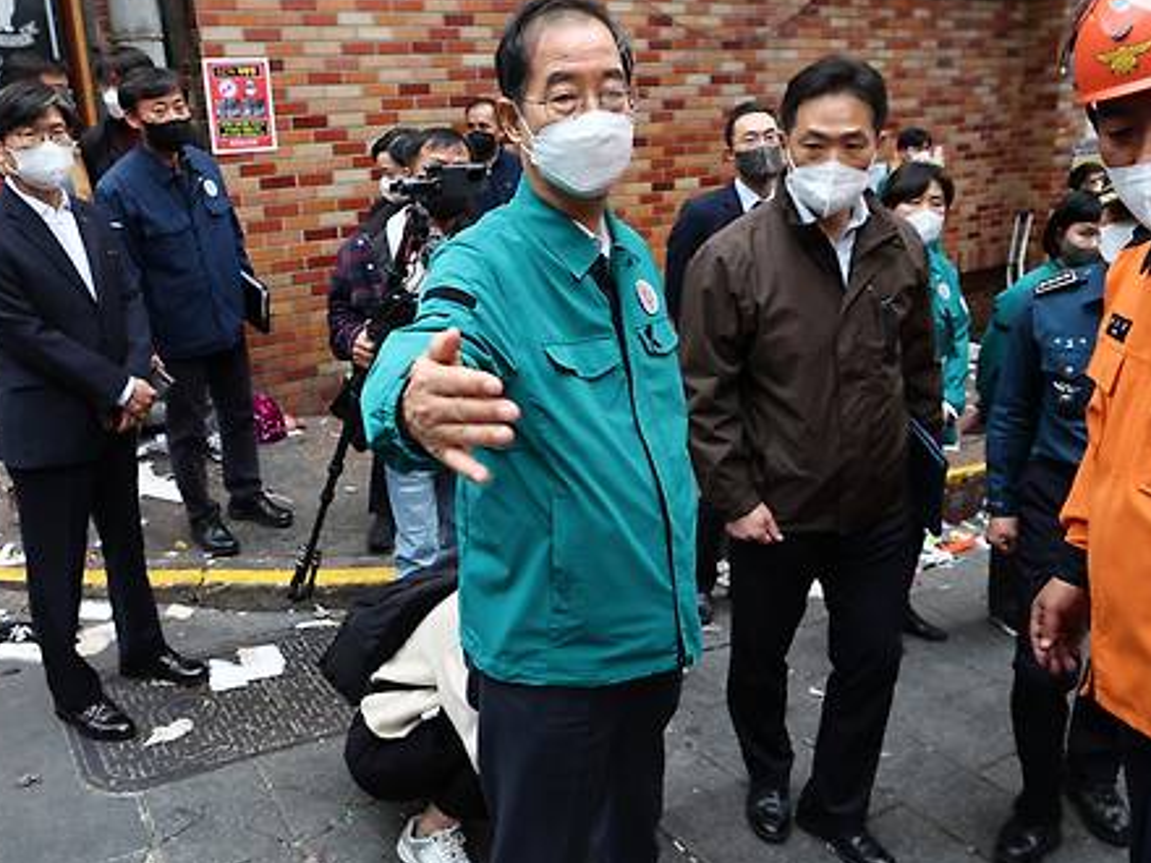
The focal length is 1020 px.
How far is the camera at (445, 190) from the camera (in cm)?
372.5
